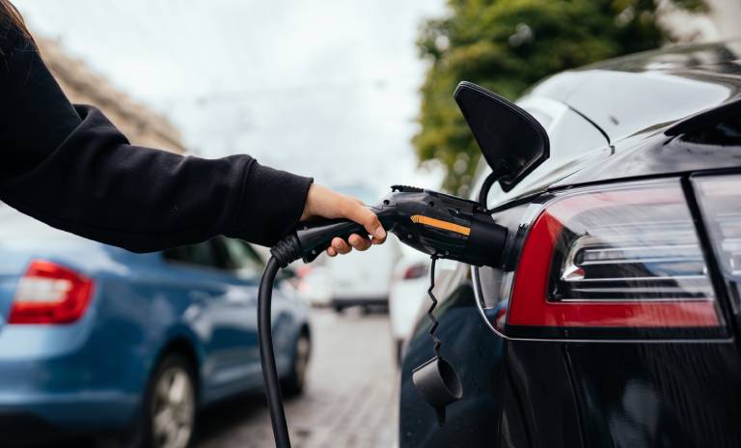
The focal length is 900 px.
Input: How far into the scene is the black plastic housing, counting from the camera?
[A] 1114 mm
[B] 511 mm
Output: A
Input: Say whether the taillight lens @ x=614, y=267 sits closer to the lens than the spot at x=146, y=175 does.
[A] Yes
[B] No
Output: A
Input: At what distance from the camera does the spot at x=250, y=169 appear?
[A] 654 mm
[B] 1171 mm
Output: B
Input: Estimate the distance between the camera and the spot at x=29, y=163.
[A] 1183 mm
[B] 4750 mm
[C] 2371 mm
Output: A
